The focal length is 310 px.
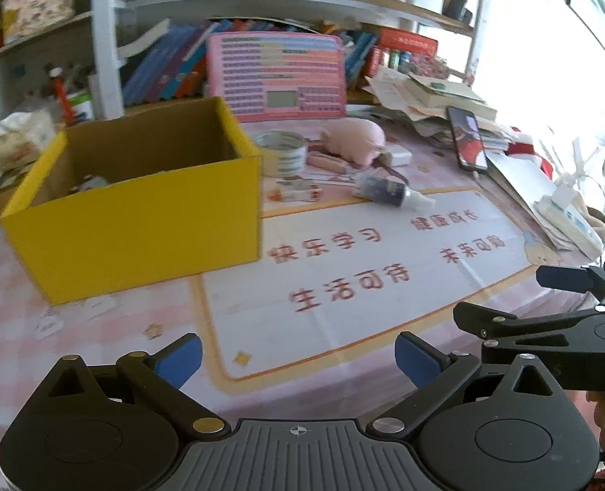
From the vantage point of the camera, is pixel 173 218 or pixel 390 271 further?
pixel 390 271

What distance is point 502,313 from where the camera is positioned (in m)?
0.141

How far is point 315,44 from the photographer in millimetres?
609

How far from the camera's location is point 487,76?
1036 millimetres

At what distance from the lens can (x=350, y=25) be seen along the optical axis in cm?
69.1

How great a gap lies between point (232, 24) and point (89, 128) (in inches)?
17.26

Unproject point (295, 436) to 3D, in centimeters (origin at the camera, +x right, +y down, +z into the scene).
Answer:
(-0.1, 3.9, 5.5)

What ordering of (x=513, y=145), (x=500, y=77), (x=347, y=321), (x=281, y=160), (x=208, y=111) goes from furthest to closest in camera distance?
(x=500, y=77) → (x=513, y=145) → (x=281, y=160) → (x=208, y=111) → (x=347, y=321)

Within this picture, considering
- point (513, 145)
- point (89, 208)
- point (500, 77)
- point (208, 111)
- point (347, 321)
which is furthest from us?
point (500, 77)

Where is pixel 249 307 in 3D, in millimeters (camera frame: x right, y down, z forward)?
(-48, 56, 272)

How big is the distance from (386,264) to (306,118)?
0.460 metres

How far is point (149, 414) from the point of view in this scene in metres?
0.057

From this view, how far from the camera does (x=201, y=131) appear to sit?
396 mm

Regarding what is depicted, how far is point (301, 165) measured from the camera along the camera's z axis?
17.94 inches

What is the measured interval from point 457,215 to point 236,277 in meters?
0.338

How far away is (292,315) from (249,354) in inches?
2.15

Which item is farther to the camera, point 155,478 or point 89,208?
point 89,208

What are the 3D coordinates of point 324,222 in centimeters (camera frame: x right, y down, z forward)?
(2.7, -2.8, 37.5)

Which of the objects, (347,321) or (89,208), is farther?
(347,321)

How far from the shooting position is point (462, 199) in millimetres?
466

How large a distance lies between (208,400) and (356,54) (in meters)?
0.823

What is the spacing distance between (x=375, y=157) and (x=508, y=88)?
120.1 centimetres

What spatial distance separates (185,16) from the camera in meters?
0.625
